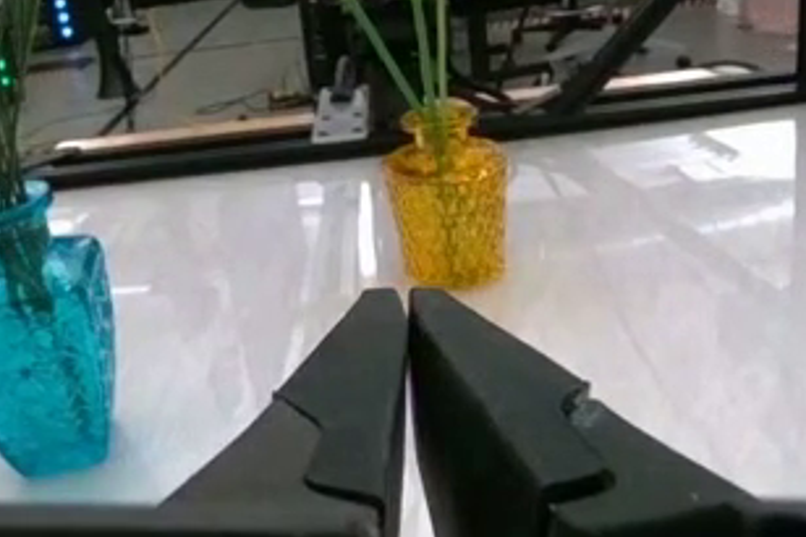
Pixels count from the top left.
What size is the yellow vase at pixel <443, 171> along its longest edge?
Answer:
roughly 10.5 cm
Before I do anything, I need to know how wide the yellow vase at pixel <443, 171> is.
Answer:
roughly 6.7 cm
